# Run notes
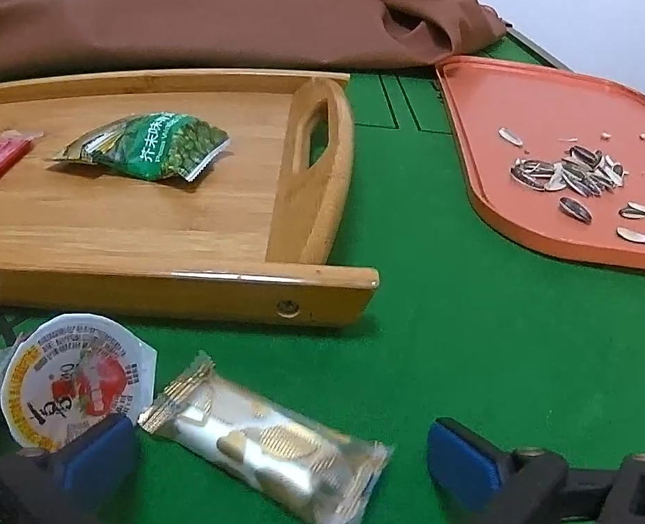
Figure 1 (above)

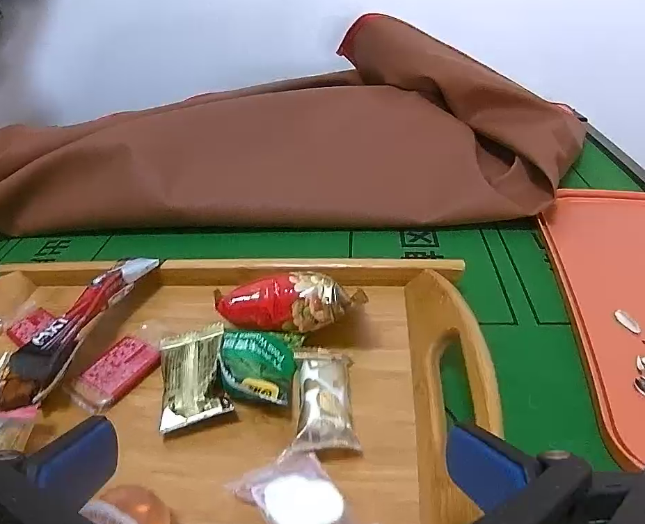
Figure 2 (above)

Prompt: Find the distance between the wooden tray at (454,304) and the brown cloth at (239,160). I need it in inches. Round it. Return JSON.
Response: {"answer_in": 11}

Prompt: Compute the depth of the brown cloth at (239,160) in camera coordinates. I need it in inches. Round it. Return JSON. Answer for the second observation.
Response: {"answer_in": 19}

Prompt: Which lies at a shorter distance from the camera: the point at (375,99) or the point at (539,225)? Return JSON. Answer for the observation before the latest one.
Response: {"answer": "point at (539,225)"}

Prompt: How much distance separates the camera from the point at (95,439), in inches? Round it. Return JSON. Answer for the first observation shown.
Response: {"answer_in": 4}

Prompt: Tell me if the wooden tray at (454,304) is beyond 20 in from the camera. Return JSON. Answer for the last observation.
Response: {"answer": false}

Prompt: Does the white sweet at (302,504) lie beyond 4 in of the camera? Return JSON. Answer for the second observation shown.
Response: {"answer": true}

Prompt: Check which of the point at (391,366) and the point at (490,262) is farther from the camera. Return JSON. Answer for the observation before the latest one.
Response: {"answer": "point at (490,262)"}

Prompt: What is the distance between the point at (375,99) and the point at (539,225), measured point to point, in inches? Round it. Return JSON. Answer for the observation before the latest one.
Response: {"answer_in": 8}

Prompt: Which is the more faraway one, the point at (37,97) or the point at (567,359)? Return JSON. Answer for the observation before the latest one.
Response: {"answer": "point at (37,97)"}

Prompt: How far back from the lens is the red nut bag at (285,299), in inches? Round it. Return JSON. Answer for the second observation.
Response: {"answer_in": 12}

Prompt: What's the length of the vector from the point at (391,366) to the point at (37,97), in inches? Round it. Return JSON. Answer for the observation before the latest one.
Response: {"answer_in": 15}

